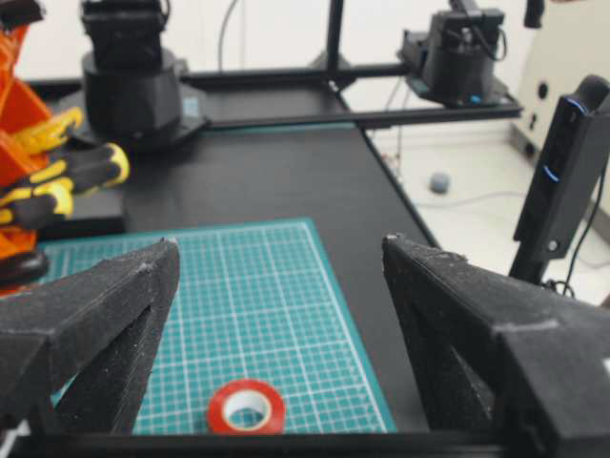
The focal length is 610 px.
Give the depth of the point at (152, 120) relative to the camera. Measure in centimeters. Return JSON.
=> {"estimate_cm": 79.4}
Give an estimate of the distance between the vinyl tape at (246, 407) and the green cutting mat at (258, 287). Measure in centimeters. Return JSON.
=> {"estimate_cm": 14.3}
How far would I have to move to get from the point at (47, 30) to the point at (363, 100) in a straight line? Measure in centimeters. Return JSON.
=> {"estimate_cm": 106.3}
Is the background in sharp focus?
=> No, it's somewhat blurry.
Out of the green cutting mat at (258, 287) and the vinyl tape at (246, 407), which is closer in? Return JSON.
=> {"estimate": "vinyl tape"}
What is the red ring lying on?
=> The red ring is lying on a green grid-patterned mat.
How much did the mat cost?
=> Can't tell from the photo.
